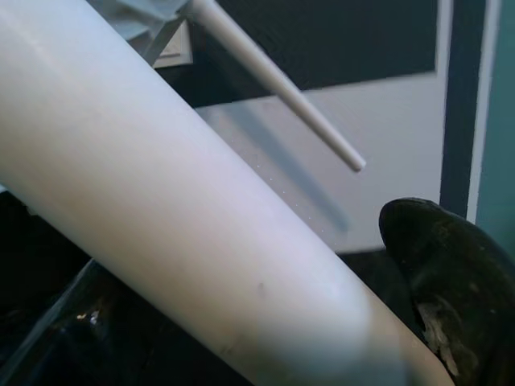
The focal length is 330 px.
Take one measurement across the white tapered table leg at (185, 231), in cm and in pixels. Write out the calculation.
Actual size ≈ 3.1 cm
Edge pixels: (130, 286), (250, 168)
Size in pixels = √((250 − 130)² + (286 − 168)²) = 168 px
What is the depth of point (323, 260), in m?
0.064
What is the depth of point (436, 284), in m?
0.067
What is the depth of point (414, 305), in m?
0.071
